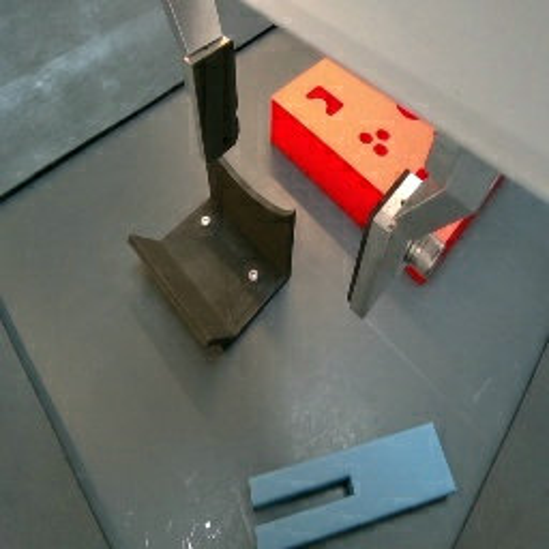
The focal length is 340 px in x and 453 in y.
[request] Which is at a greater distance from the camera, point [301, 451] or point [91, 217]?
[reply] point [91, 217]
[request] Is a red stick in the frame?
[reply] nope
[request] Give the pixel coordinates of the dark fixture.
[reply] [217, 269]
[request] Checking: how far is point [479, 243] from my camera right now (inches)?
[reply] 14.4 inches
[request] Range to the orange-red board @ [344, 140] (inches)?
[reply] 14.2 inches
